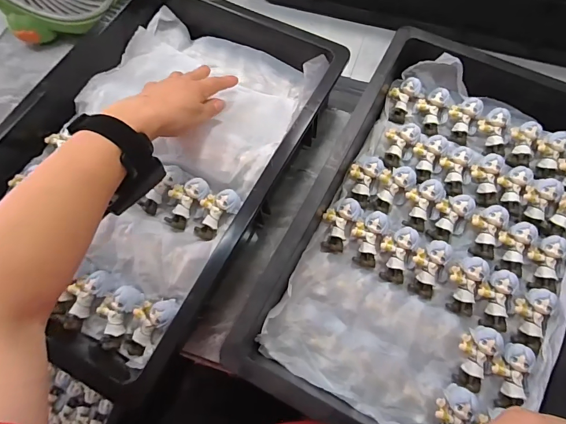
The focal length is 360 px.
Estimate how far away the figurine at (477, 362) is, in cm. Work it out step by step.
Edge pixels: (490, 327), (459, 384)
Actual span ≈ 6.6 cm
Span in the image = √((490 − 459)² + (384 − 327)²) = 65 px
Distance from the camera = focal length × actual span ÷ span in the image = 360 × 6.6 ÷ 65 = 36.6 cm
